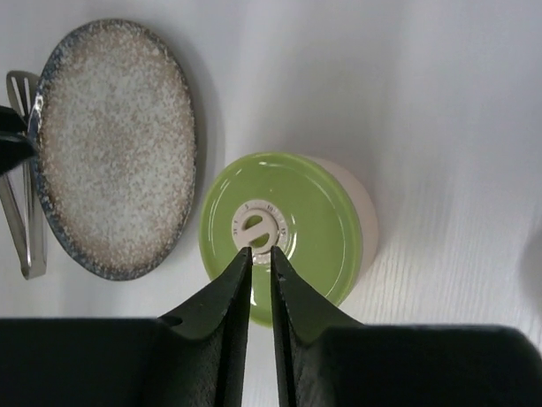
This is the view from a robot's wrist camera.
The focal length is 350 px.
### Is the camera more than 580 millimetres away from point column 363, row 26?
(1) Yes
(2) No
(2)

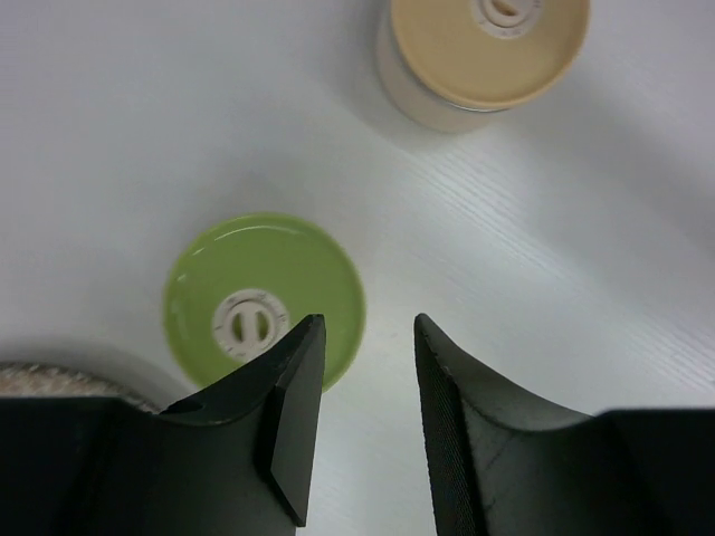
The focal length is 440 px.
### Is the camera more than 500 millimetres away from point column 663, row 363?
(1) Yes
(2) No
(2)

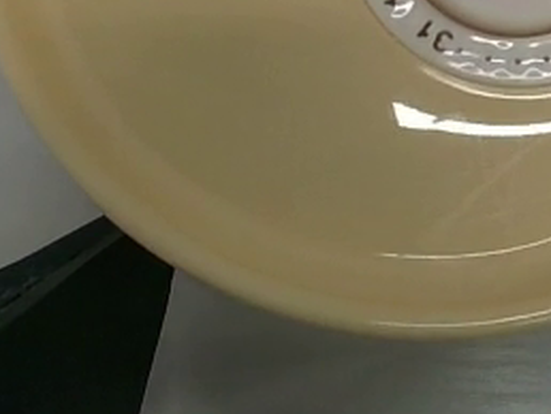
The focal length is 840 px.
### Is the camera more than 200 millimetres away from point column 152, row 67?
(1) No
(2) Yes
(1)

